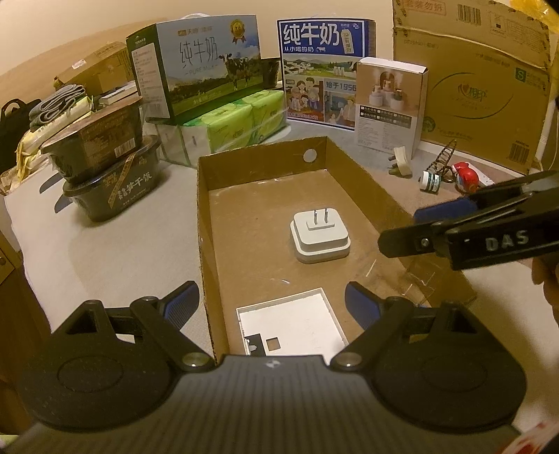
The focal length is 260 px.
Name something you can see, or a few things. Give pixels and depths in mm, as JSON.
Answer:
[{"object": "cardboard tray", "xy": [370, 182], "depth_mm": 311}]

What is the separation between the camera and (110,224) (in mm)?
382

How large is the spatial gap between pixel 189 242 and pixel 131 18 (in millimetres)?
1700

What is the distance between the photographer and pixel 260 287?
0.877 ft

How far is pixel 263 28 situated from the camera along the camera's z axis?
111.8 centimetres

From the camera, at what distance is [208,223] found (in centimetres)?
32.3

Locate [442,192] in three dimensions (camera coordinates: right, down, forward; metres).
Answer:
(0.293, -0.048, 0.376)

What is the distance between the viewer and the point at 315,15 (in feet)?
3.163

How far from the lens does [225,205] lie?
1.258 feet

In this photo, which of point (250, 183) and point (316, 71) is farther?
point (316, 71)

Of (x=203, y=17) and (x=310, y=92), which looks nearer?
(x=203, y=17)

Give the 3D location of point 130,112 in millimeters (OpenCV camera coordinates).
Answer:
(-235, -179, 361)

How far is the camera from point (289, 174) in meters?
0.435

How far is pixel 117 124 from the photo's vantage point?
0.346 meters

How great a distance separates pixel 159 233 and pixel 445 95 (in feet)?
2.086

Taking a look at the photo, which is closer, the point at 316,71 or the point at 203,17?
the point at 203,17

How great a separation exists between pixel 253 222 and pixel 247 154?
0.379ft

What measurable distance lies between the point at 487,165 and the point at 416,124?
0.236 metres
